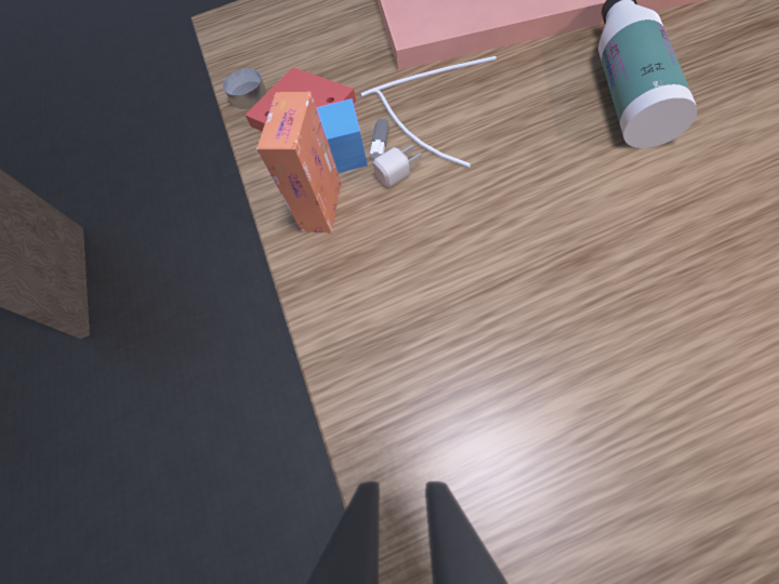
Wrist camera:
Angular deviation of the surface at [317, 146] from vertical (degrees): 0°
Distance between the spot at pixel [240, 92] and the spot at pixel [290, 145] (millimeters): 243 mm
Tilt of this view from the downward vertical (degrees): 26°
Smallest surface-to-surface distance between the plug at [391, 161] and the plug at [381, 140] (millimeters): 10 mm
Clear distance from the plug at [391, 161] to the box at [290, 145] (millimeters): 33 mm
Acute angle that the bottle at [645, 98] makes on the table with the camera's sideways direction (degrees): 88°
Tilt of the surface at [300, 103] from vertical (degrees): 89°
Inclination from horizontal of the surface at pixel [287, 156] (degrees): 90°
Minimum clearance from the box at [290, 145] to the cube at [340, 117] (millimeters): 10 mm
